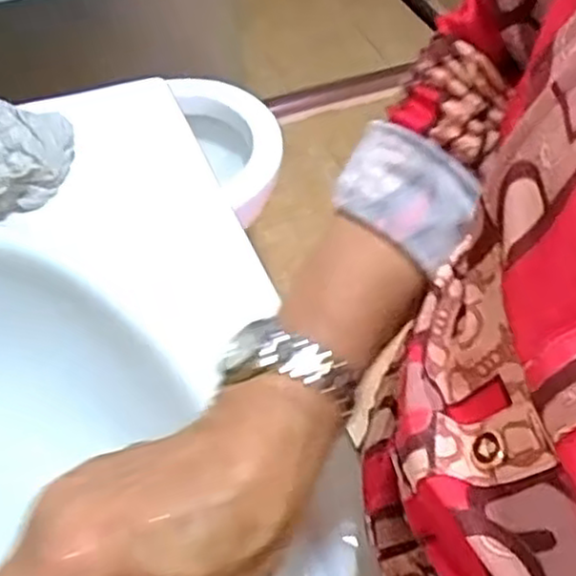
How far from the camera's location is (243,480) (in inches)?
9.46

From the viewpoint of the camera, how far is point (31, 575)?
0.717ft

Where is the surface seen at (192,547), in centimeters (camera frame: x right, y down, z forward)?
(-2.8, 7.5, 22.6)

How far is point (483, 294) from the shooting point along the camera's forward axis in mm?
240

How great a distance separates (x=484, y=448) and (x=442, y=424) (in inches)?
0.61

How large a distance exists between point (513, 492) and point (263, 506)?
0.257ft

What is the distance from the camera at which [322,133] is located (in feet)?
5.394

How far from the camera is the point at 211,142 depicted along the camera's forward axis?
3.951 ft

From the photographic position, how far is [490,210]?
8.98 inches

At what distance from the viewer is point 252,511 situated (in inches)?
9.32

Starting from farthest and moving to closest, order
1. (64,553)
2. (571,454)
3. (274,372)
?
(274,372)
(64,553)
(571,454)

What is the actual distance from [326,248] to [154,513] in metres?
0.116

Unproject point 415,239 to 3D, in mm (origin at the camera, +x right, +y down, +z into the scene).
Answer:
(51, -20, 279)

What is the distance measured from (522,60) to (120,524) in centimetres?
22.4

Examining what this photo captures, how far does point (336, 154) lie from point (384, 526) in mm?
1354

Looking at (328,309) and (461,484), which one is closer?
(461,484)

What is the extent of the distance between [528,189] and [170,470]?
0.145m

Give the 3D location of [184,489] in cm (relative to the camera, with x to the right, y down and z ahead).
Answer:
(-3.2, 6.2, 23.8)

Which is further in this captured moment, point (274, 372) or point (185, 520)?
point (274, 372)

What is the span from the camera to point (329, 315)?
0.269m

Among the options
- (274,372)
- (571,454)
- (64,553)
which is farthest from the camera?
(274,372)

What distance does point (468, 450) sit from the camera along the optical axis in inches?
9.35
